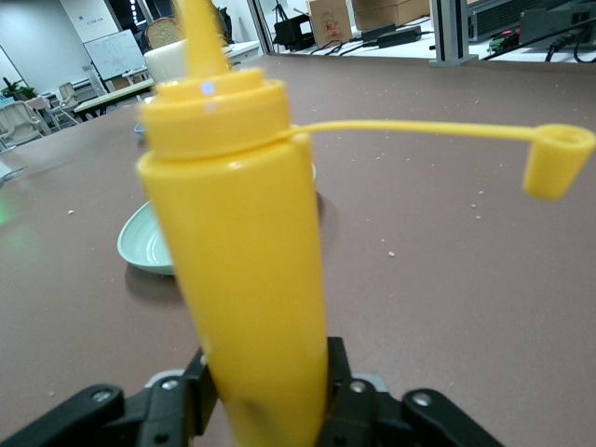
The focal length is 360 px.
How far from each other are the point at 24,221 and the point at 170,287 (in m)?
0.426

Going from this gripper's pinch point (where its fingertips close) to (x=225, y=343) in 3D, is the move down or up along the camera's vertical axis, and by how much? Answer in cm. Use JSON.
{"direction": "up", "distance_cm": 2.8}

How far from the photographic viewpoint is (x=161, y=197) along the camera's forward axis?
75 millimetres

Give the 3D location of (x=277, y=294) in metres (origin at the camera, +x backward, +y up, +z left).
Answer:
(-0.088, -0.017, 0.005)

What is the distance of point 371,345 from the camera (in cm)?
19.2

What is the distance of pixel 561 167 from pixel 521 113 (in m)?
0.352

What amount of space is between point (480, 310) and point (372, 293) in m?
0.060

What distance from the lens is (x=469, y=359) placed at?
6.70 inches

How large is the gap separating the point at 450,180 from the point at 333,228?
11.0 cm

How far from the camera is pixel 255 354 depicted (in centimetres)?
9.6

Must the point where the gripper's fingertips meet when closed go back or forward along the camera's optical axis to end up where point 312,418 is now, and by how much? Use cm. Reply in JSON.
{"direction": "back", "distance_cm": 4.4}

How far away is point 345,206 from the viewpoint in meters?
0.322

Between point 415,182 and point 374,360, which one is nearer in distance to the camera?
point 374,360

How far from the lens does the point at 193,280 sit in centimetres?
8.6

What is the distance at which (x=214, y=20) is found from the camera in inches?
2.95

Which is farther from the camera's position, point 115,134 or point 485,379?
point 115,134

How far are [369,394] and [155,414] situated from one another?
6.3 centimetres

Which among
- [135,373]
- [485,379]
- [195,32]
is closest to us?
[195,32]

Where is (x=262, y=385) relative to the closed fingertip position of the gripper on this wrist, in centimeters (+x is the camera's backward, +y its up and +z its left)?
(6.1, 1.4, 0.0)

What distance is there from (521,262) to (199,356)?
18.6 centimetres

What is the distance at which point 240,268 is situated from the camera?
0.268 feet

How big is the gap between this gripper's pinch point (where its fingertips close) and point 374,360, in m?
0.054

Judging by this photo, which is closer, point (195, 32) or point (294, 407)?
point (195, 32)

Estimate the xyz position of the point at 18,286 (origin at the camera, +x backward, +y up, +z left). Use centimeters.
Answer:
(-37.6, -6.5, 29.7)

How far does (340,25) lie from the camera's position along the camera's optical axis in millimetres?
1279

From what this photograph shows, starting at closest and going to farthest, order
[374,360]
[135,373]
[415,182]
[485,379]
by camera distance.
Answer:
[485,379]
[374,360]
[135,373]
[415,182]

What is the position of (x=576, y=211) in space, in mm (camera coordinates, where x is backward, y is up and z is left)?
(-233, 9, -180)
